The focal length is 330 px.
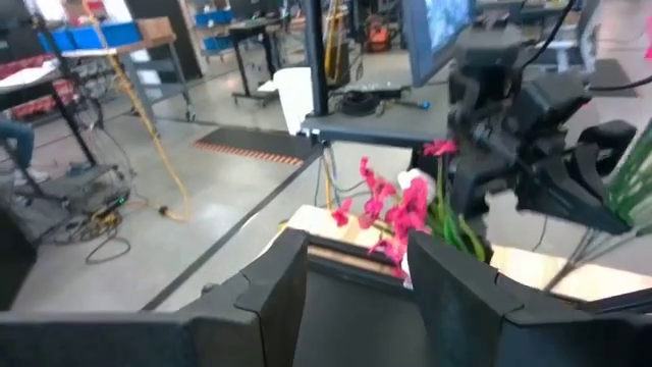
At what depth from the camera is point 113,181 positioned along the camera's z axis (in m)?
3.20

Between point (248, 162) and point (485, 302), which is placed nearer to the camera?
point (485, 302)

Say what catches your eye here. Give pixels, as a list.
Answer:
- red blooms (397, 208)

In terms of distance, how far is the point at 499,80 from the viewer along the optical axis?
31.4cm

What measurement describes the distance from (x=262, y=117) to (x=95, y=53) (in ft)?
6.25

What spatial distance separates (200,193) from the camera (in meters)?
2.84

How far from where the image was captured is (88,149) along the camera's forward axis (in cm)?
320.1

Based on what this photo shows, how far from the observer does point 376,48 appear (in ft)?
17.30

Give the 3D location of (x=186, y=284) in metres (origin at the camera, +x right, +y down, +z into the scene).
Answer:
(-0.831, 0.574, 1.921)

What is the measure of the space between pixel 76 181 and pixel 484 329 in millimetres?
3786

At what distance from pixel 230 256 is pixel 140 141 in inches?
112.60

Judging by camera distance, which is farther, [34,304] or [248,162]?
[248,162]

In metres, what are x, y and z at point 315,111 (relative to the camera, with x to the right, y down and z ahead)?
(-0.042, -0.232, 1.021)

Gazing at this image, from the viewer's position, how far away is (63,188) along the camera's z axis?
293.6 centimetres

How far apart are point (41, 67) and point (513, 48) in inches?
138.76

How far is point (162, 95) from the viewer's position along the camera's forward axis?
443.4cm

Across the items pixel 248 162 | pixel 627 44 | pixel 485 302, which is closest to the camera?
pixel 485 302

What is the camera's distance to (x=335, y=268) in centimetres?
66.5
